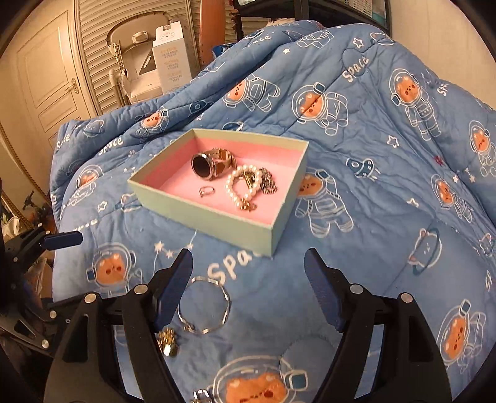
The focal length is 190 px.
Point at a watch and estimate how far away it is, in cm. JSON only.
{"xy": [209, 164], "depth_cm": 25.3}
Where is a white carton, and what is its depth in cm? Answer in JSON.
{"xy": [169, 48], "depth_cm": 44.0}
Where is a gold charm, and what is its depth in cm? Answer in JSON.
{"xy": [167, 346], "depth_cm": 11.8}
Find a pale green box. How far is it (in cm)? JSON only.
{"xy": [260, 238], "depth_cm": 16.0}
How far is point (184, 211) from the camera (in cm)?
18.8
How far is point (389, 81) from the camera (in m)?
0.218
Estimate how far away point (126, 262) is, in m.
0.179
